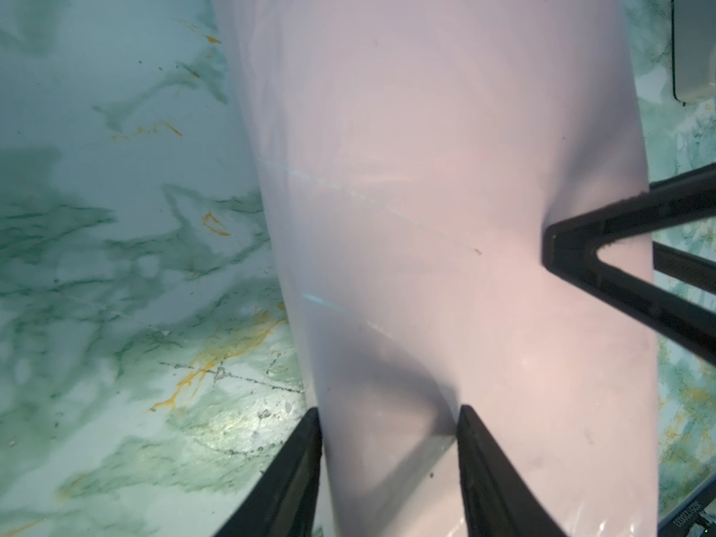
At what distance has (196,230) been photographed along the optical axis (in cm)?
13.4

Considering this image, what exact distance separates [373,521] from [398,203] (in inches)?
3.39

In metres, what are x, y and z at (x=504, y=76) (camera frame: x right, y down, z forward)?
(0.043, -0.053, 0.083)

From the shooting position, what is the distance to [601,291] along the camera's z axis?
0.084 meters

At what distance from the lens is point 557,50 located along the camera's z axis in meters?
0.087

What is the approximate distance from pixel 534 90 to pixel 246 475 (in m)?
0.191

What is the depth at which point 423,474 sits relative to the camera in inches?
3.59

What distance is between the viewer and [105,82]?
119 mm

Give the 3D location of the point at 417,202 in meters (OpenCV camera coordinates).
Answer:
(0.017, -0.017, 0.080)

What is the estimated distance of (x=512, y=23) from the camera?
0.081m

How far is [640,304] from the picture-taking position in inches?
3.06

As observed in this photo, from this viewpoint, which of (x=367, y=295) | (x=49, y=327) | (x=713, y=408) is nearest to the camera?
(x=367, y=295)

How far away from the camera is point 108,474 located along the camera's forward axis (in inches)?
5.32

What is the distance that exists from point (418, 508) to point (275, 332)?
0.090m

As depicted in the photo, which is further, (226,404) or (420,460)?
(226,404)

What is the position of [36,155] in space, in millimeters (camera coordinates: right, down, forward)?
(-114, -38, 116)

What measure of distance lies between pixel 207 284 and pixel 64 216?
5.3 centimetres

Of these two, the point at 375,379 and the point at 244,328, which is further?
the point at 244,328

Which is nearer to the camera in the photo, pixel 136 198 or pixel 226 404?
pixel 136 198

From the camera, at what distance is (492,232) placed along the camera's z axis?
0.088 meters

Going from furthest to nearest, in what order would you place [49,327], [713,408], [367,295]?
[713,408], [49,327], [367,295]

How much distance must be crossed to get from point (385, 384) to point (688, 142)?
1.245 ft
